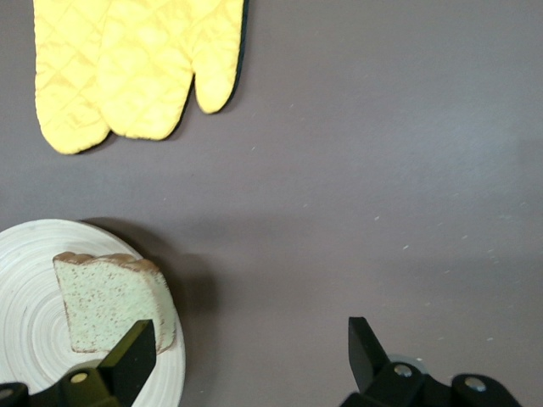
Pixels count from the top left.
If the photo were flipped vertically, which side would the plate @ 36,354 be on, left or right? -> left
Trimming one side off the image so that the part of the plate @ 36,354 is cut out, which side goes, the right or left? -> left
